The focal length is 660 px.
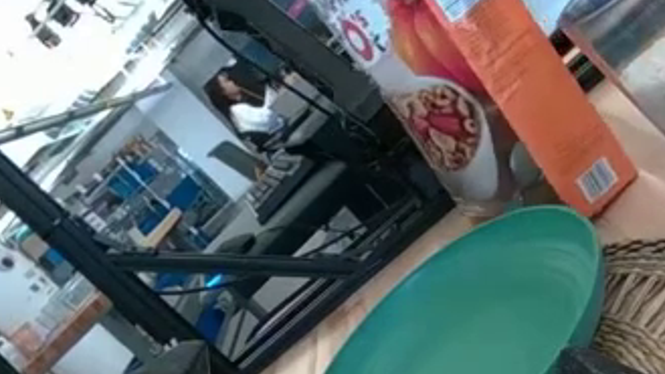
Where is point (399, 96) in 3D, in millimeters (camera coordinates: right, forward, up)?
(56, 564, 75)

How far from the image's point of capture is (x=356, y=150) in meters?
1.202

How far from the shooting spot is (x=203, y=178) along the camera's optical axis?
479.4 cm

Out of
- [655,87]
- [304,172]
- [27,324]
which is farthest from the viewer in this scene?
[27,324]

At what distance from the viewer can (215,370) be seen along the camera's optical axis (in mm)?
820

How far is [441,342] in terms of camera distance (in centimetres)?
48.6

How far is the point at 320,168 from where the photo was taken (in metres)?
1.282

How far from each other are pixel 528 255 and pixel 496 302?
41mm

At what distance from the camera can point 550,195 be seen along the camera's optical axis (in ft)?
1.824

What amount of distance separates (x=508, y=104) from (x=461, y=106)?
0.073m

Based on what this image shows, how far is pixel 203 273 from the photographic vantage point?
79.7 centimetres

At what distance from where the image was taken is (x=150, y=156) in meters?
4.707

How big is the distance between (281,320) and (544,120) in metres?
0.494

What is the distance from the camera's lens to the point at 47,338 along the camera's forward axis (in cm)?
257.6

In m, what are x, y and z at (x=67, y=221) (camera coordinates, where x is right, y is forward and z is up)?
(-0.316, 0.775, -0.042)

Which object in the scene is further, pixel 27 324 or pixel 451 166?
pixel 27 324

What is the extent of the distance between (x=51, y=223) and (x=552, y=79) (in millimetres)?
578

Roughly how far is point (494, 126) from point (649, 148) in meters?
0.122

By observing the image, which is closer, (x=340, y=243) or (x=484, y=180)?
(x=484, y=180)

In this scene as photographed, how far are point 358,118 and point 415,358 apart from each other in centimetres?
31.4

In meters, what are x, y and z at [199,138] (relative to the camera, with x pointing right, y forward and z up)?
(-0.968, 4.804, 0.342)

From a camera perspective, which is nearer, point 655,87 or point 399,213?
point 655,87

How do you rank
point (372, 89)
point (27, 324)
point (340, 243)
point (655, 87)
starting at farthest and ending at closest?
point (27, 324), point (340, 243), point (372, 89), point (655, 87)
